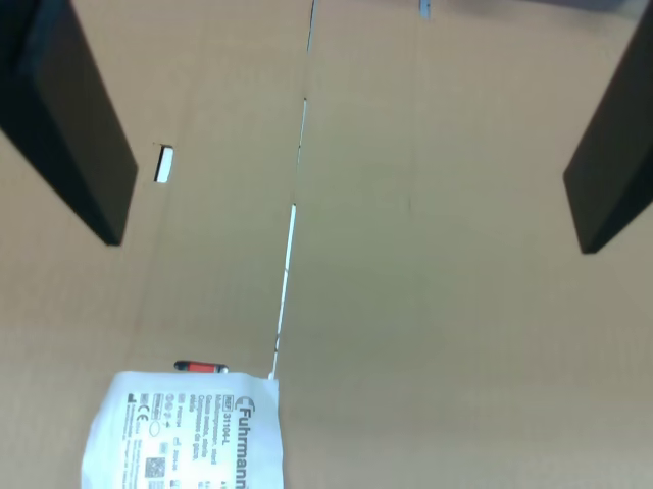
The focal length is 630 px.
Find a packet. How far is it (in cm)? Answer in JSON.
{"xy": [184, 432], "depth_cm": 28.8}
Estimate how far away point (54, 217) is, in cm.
36.1
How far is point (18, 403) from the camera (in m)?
0.312
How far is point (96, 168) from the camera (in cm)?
10.1
